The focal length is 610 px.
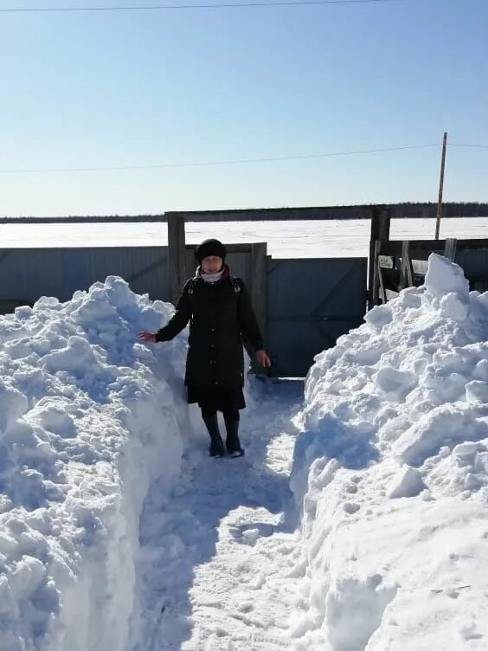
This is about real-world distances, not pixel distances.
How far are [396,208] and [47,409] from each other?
261 inches

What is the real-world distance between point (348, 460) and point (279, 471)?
4.17ft

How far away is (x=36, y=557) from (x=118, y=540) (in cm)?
69

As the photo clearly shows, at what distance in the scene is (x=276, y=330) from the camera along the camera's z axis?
8.88m

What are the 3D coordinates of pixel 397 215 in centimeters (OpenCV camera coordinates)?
(222, -158, 904)

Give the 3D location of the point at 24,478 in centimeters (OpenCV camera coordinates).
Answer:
(-104, 72, 280)

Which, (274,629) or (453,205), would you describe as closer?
(274,629)

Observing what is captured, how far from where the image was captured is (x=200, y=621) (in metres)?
2.94

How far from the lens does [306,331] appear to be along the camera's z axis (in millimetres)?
8915

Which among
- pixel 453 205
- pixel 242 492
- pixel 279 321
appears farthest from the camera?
pixel 453 205

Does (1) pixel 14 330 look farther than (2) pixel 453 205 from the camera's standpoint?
No

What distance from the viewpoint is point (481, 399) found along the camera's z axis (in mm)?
3614

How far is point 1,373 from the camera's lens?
3913 millimetres

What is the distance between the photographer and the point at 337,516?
10.5ft

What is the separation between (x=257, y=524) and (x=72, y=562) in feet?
5.74

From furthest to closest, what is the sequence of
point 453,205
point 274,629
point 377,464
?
1. point 453,205
2. point 377,464
3. point 274,629

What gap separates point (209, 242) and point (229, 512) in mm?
2106

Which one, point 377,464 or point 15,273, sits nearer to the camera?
point 377,464

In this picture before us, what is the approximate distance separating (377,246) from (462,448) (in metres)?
5.63

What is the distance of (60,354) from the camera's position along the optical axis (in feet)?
14.7

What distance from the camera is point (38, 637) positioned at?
2012 mm

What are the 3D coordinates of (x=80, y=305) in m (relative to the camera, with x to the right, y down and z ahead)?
(-1.52, -0.19, 5.59)

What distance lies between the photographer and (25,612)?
2.07 meters
